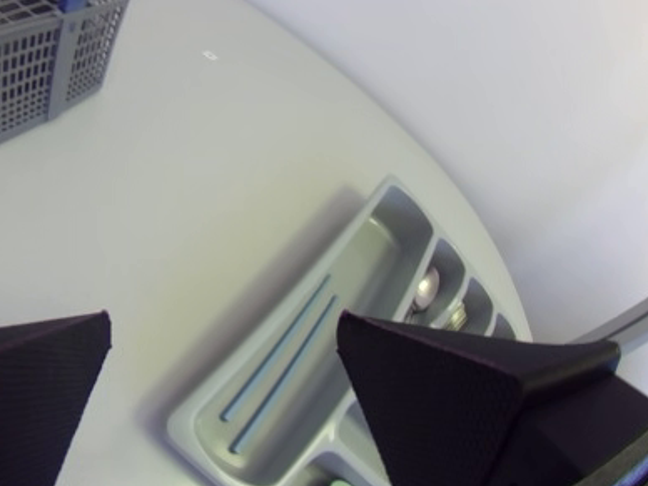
Estimate the depth separation of the surface at 480,75 relative to the surface at 201,318.
(A) 0.602 m (B) 0.327 m
B
Depth reading at the surface at 192,77?
(A) 1.606 m (B) 0.811 m (C) 0.410 m
C
What is the distance between the camera and the surface at 197,394?
(A) 0.207 m (B) 0.068 m (C) 0.039 m (D) 0.119 m
A
what is distance between the surface at 197,394 and the surface at 480,75
(A) 0.659 m (B) 0.344 m
A
Now determine: the surface at 306,157 or the surface at 548,151, which is farther from the camera?
(A) the surface at 548,151 (B) the surface at 306,157
A
Let me know the depth of the surface at 448,156.
(A) 0.164 m (B) 0.342 m (C) 1.483 m (D) 0.712 m
D
